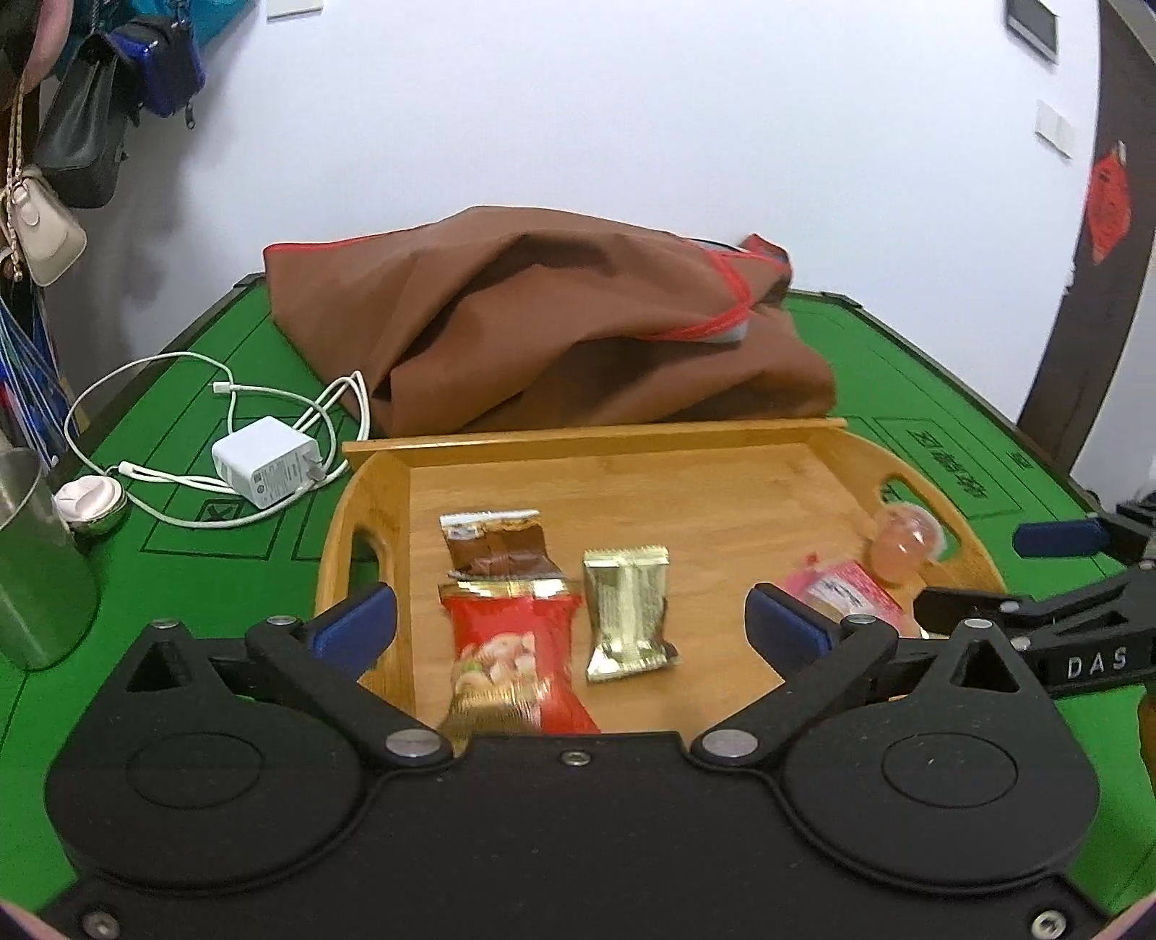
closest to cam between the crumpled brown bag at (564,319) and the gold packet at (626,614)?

The gold packet

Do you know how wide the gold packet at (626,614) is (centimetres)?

3.5 cm

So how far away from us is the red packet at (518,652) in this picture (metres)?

0.187 m

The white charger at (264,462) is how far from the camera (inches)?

11.5 in

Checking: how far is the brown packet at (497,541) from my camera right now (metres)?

0.270 m

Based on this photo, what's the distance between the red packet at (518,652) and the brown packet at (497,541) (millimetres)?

90 mm

